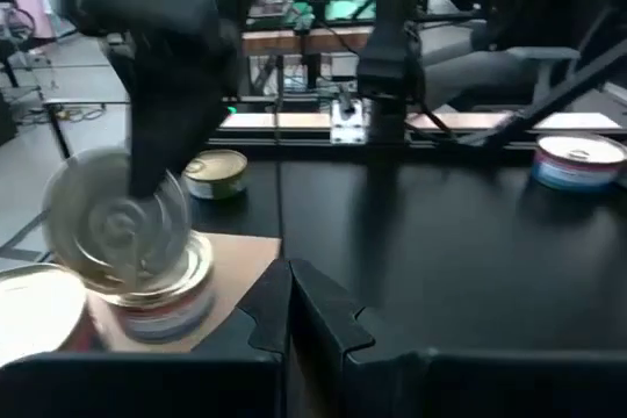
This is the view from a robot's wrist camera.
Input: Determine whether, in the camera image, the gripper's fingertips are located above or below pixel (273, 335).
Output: above
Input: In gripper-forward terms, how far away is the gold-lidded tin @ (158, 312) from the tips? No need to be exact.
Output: 11 centimeters
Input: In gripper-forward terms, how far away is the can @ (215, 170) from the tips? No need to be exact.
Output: 40 centimeters
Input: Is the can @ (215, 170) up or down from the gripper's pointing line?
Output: down
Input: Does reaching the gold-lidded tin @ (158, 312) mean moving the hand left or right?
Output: left
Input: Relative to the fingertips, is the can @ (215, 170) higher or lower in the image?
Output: higher
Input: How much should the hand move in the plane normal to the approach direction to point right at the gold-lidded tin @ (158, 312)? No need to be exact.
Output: left 8 centimeters, down 9 centimeters
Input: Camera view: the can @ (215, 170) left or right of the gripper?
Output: left
